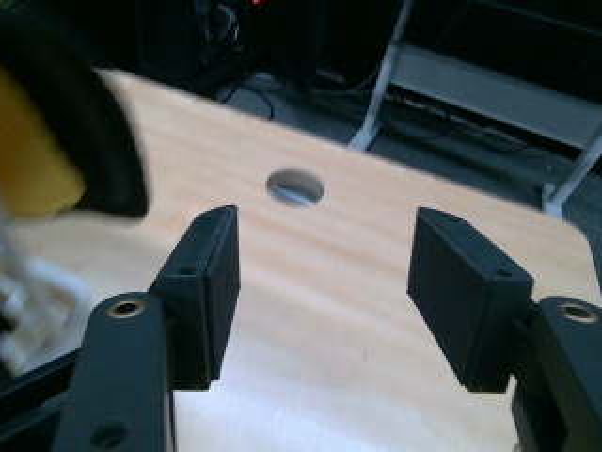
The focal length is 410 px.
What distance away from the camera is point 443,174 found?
1553mm

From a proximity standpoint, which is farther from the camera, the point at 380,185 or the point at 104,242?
the point at 380,185

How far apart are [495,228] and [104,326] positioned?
0.35m

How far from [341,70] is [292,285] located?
184.6 centimetres

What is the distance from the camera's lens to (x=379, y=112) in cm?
157.3

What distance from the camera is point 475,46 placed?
1.62 metres

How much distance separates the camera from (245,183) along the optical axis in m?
0.34

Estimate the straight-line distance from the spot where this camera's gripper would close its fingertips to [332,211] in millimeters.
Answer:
222

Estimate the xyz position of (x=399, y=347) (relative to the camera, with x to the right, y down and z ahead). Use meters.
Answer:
(0.060, 0.074, 0.250)

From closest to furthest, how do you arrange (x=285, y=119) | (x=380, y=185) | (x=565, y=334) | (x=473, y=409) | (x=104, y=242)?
(x=565, y=334) < (x=473, y=409) < (x=104, y=242) < (x=380, y=185) < (x=285, y=119)

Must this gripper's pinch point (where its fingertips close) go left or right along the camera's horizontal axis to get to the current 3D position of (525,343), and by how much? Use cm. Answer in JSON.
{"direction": "right", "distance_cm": 3.3}

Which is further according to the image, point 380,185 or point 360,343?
point 380,185

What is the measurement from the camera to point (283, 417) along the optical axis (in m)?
0.21

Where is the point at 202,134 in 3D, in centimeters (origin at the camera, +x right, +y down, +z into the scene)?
(-9.4, -8.7, 38.6)

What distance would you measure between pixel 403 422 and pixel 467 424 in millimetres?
36

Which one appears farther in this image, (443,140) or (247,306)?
(443,140)

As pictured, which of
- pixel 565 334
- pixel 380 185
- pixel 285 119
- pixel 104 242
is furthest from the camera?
pixel 285 119

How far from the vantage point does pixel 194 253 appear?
0.08 meters

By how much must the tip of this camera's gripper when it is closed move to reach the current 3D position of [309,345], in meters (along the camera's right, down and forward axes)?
(-0.002, 0.062, 0.129)

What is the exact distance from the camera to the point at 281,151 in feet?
1.26

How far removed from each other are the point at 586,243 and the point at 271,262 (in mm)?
274

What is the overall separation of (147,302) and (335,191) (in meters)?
0.29

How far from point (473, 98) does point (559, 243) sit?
1248mm

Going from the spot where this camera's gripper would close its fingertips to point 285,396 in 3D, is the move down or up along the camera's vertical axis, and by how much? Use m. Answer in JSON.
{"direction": "down", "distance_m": 0.082}

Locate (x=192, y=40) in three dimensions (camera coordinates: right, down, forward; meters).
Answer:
(-0.391, -0.670, 1.463)

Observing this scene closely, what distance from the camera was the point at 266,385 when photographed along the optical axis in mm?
220

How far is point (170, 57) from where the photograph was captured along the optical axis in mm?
1433
